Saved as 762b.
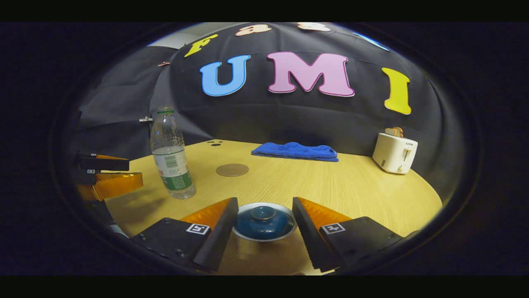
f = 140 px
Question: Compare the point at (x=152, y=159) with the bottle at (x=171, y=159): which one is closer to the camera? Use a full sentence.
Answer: Of the point at (x=152, y=159) and the bottle at (x=171, y=159), the one in front from the camera's view is the bottle at (x=171, y=159).

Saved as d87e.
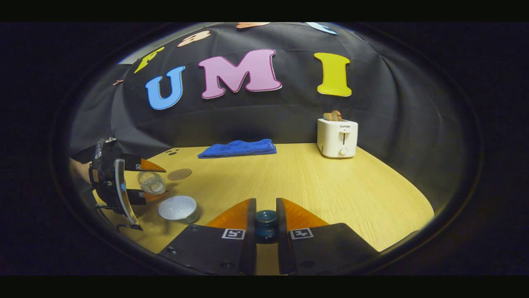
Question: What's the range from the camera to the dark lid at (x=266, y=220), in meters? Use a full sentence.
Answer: The dark lid at (x=266, y=220) is at a depth of 0.098m.

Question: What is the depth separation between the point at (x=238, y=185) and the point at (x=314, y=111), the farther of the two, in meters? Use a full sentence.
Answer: The point at (x=314, y=111) is farther from the camera than the point at (x=238, y=185) by 0.208m.

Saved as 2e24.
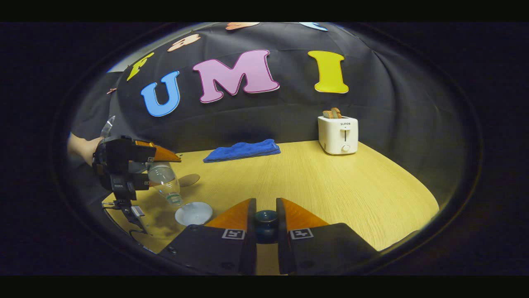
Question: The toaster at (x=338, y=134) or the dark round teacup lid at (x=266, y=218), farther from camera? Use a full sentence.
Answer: When the toaster at (x=338, y=134) and the dark round teacup lid at (x=266, y=218) are compared by camera distance, the farther is the toaster.

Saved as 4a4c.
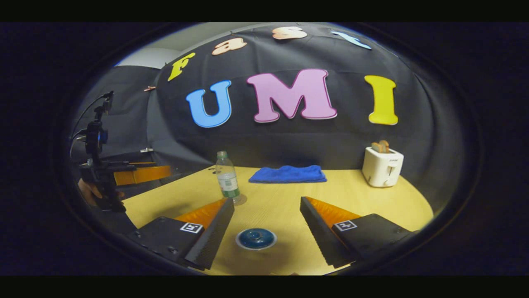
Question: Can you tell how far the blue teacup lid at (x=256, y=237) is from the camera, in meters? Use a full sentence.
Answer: Relative to the camera, the blue teacup lid at (x=256, y=237) sits at a depth of 0.241m.

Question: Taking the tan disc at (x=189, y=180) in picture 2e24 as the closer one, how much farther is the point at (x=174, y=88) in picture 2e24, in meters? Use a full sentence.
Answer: Measured from the camera, the point at (x=174, y=88) in picture 2e24 sits behind the tan disc at (x=189, y=180) in picture 2e24 by 0.074m.

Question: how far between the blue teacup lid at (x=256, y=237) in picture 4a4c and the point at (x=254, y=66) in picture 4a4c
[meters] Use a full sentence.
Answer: A straight line from the blue teacup lid at (x=256, y=237) in picture 4a4c to the point at (x=254, y=66) in picture 4a4c would be 0.763m long.

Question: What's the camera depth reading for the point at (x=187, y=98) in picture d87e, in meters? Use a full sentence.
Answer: Looking through the camera, the point at (x=187, y=98) in picture d87e is about 0.558m away.

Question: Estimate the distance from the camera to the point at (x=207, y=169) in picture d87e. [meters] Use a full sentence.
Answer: The estimated depth of the point at (x=207, y=169) in picture d87e from the camera is 0.460m.

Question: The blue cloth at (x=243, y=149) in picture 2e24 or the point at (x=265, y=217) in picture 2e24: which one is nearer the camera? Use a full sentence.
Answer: Of the blue cloth at (x=243, y=149) in picture 2e24 and the point at (x=265, y=217) in picture 2e24, the camera is closer to the point at (x=265, y=217) in picture 2e24.

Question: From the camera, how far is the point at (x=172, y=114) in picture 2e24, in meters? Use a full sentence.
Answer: Seen from the camera, the point at (x=172, y=114) in picture 2e24 lies at a depth of 0.581m.

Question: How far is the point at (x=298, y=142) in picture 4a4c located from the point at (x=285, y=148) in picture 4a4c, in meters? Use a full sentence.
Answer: A string stretched from the point at (x=298, y=142) in picture 4a4c to the point at (x=285, y=148) in picture 4a4c would measure 0.076m.

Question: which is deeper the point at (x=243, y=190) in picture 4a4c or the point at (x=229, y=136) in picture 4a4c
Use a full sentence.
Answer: Measured from the camera, the farther of the point at (x=243, y=190) in picture 4a4c and the point at (x=229, y=136) in picture 4a4c is the point at (x=229, y=136) in picture 4a4c.

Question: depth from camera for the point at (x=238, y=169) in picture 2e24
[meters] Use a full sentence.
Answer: The picture puts the point at (x=238, y=169) in picture 2e24 at a depth of 0.475m.

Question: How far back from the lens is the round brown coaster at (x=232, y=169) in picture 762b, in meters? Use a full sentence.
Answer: The estimated depth of the round brown coaster at (x=232, y=169) in picture 762b from the camera is 0.412m.

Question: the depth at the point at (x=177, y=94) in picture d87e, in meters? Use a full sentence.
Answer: The point at (x=177, y=94) in picture d87e sits 0.536m from the camera.

